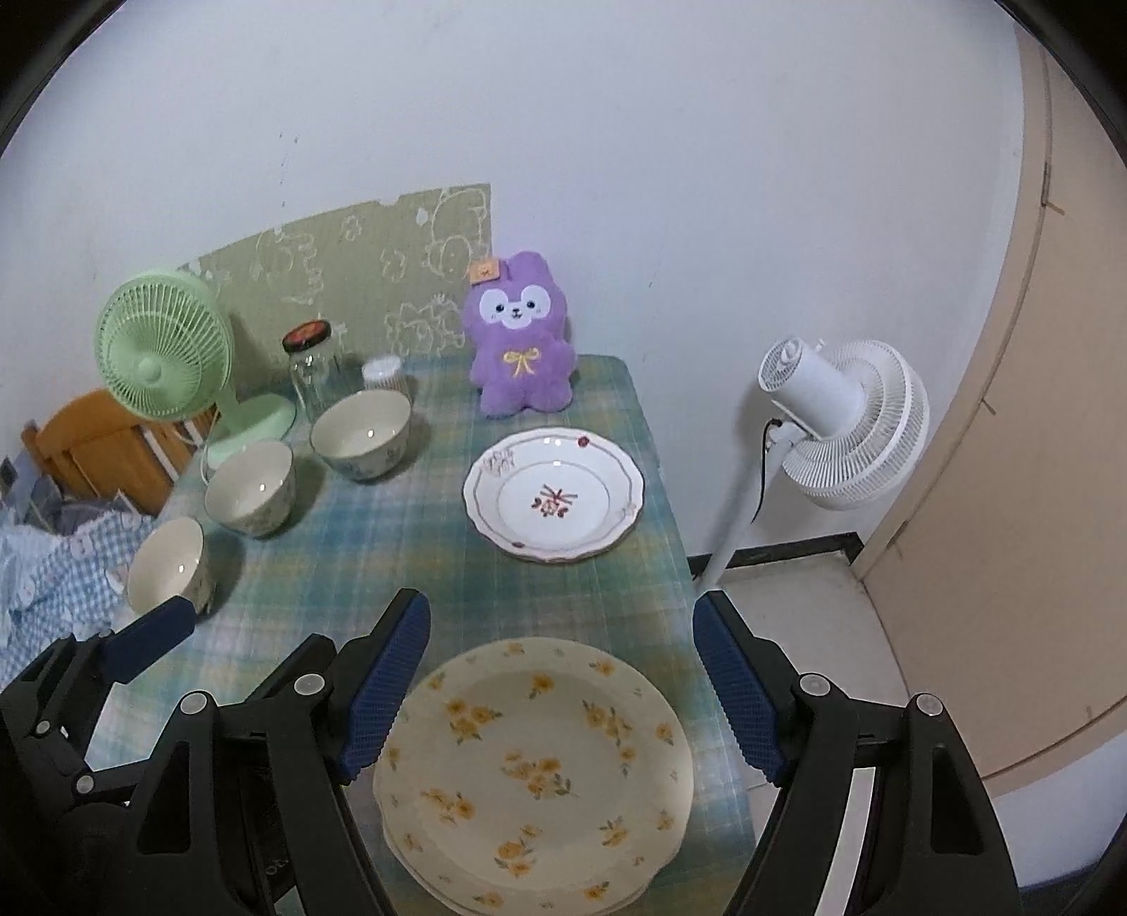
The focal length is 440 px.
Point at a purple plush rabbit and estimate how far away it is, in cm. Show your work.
Location: (514, 316)
Endpoints: (472, 340), (564, 328)
Size in pixels = sqrt((564 - 472)^2 + (340 - 328)^2) = 93 px
Actual size ≈ 11.8 cm
Distance from the camera = focal length * actual size / size in pixels = 440 * 11.8 / 93 = 55.8 cm
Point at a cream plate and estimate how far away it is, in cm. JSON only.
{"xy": [534, 771], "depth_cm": 25.2}
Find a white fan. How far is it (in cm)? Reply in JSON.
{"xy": [854, 434], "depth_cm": 52.5}
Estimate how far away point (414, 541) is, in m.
0.41
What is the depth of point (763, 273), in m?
0.58
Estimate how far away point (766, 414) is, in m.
0.79
